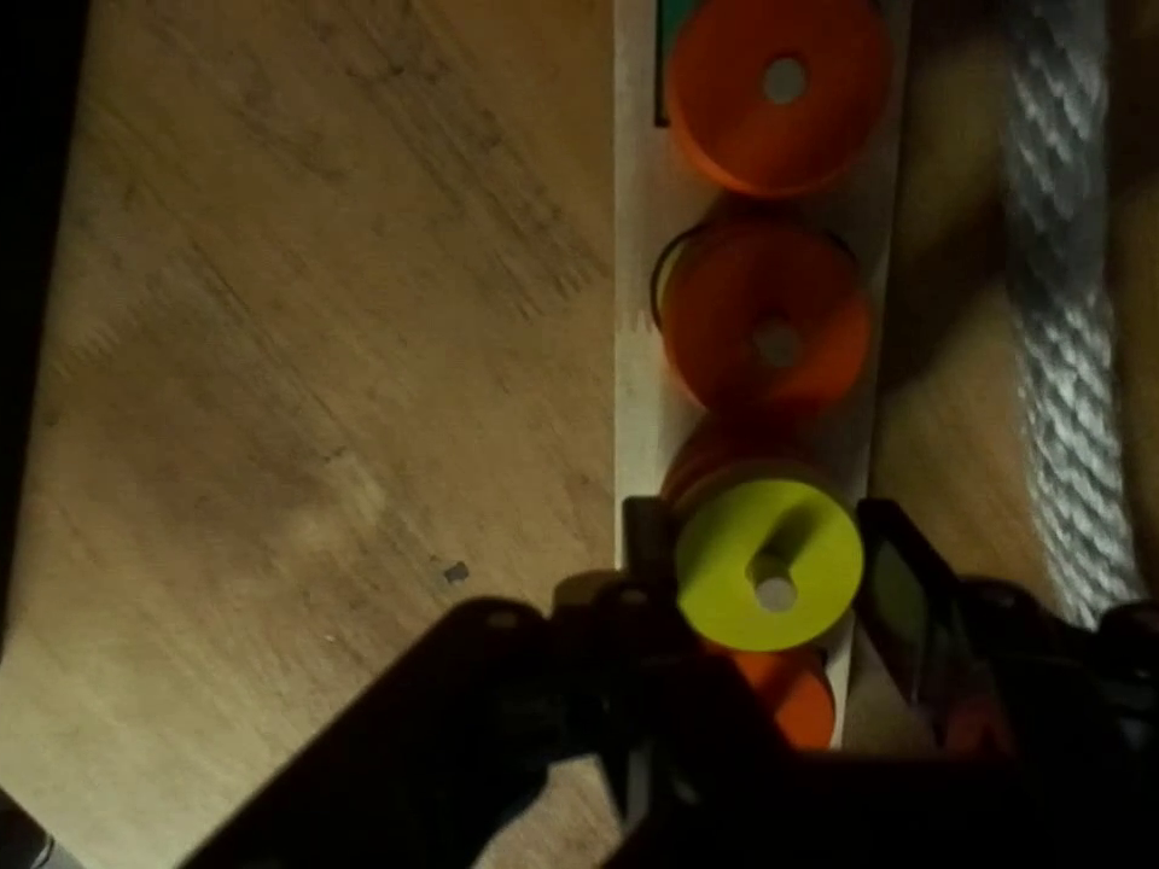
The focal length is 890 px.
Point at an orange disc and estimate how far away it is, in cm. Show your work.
Position in the image: (779, 62)
Edges: (665, 98), (885, 98)
Size in pixels = 885 - 665 = 220 px
Real size: about 3.5 cm
Distance = focal length * real size / size in pixels = 890 * 3.5 / 220 = 14.2 cm
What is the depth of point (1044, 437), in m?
0.184
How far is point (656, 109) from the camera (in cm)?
16.8
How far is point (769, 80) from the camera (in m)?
0.141
